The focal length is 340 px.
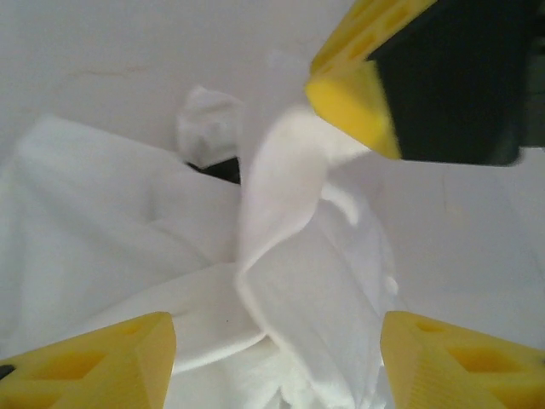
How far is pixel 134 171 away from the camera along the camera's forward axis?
271 millimetres

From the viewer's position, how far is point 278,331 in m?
0.151

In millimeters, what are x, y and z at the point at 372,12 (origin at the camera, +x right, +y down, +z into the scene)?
(33, -64, 111)

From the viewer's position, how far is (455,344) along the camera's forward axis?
7.1 cm

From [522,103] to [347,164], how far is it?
0.936 ft

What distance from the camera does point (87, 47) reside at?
294 mm

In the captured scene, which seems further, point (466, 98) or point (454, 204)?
point (454, 204)

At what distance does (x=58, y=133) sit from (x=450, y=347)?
262 millimetres

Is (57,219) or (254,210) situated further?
(57,219)

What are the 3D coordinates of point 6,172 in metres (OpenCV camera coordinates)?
(-0.188, -0.022, 0.234)

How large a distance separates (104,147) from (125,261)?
9.4cm

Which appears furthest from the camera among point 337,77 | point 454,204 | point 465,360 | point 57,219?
point 454,204

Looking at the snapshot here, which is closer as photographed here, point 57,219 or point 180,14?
point 57,219

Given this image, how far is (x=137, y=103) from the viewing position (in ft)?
0.965

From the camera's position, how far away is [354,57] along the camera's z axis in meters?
0.099

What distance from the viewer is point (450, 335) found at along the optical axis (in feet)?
0.245

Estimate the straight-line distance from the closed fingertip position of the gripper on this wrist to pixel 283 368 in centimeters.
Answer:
12.2

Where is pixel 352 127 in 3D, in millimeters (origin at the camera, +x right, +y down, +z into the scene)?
(26, -25, 110)

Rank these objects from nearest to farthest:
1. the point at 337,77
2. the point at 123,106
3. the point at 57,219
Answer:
the point at 337,77
the point at 57,219
the point at 123,106

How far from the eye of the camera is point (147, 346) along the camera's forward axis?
7.7 cm

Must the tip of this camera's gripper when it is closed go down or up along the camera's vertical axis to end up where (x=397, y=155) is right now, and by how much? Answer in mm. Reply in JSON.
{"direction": "up", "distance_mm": 50}

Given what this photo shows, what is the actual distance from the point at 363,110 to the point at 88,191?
22.5cm

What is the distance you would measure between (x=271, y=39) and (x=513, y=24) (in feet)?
1.182

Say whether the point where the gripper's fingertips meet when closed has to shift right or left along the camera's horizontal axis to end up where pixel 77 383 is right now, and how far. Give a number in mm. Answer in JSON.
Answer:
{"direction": "left", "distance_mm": 37}

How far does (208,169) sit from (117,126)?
0.318 feet

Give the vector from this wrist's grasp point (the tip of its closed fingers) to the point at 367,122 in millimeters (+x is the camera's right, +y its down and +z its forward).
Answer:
(27, -60, 9)

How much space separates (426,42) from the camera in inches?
3.17
